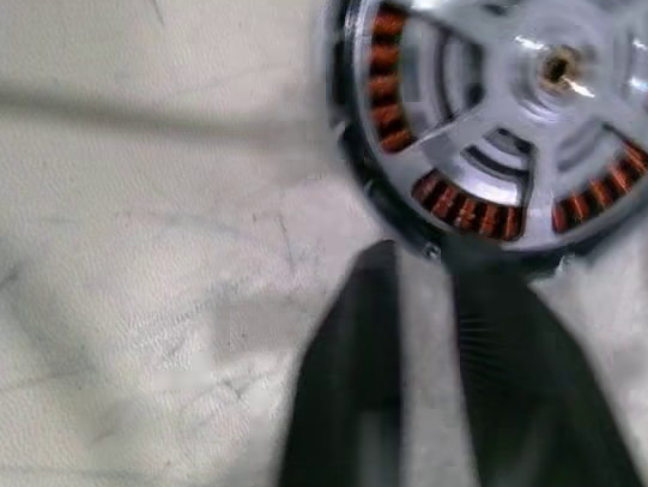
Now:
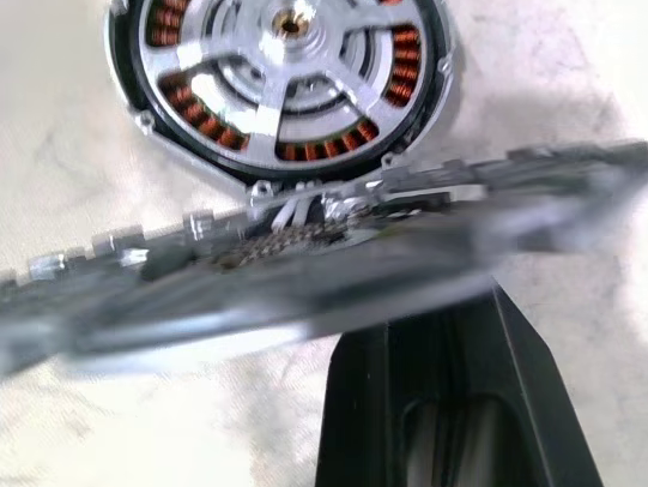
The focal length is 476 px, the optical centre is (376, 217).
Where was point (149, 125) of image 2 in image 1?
moved
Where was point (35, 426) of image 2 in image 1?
out of view
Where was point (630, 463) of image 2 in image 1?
out of view
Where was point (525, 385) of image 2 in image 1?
on the gripper
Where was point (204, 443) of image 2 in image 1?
out of view
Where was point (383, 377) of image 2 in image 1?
on the gripper
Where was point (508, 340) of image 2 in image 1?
on the gripper
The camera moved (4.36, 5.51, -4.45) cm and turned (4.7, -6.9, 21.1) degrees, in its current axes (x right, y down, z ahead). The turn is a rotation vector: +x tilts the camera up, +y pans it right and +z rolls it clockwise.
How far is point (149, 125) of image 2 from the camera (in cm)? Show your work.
In image 1: it moved, so can't triangulate
Depth by eye ≈ 13.3 cm
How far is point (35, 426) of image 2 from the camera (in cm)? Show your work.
In image 1: out of view, so can't triangulate
Depth by eye ≈ 13.3 cm
